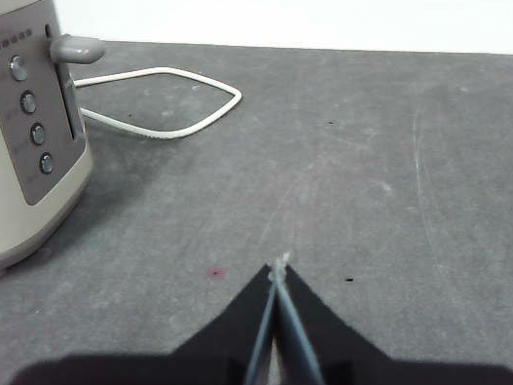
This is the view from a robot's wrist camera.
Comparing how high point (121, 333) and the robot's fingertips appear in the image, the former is lower.
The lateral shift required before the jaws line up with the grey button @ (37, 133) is 14.9 cm left.
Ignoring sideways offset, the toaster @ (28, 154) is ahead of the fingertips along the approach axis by 13.8 cm.
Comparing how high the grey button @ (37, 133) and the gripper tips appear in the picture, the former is higher.
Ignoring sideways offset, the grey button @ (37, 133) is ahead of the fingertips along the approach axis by 14.6 cm.
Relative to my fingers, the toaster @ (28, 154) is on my left.
